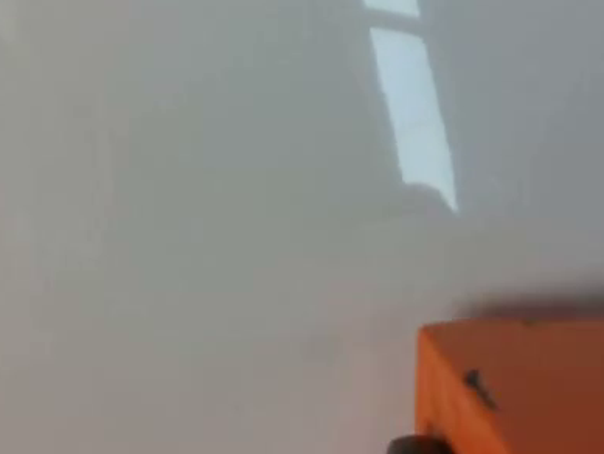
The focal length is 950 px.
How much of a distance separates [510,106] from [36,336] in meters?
0.081

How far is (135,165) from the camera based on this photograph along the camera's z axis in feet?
0.451

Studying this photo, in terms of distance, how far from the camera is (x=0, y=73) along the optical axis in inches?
5.11

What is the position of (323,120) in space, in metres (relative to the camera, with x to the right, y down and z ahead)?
(0.003, -0.016, 0.143)

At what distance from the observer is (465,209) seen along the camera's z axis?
153mm

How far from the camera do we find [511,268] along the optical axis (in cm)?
15.8

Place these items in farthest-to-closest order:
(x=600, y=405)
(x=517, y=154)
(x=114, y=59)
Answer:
1. (x=517, y=154)
2. (x=114, y=59)
3. (x=600, y=405)

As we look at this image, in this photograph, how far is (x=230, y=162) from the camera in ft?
0.463

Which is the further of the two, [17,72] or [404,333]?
[404,333]

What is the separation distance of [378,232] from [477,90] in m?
0.027

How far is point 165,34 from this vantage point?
0.440ft

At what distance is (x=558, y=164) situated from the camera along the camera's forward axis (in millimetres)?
156

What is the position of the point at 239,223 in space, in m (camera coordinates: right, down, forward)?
(-0.009, -0.001, 0.144)

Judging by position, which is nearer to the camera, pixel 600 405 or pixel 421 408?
pixel 600 405

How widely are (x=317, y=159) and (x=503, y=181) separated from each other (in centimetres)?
3.2

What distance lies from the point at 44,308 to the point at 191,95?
3.8cm

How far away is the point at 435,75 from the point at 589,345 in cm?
4.7

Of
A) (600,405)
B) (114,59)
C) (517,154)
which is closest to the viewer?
(600,405)

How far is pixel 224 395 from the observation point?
0.489ft

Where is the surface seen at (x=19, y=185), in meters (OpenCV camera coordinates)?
(-0.039, -0.006, 0.134)

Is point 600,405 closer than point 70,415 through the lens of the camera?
Yes

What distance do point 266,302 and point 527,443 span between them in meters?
0.056

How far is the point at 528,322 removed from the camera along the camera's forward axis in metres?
0.139
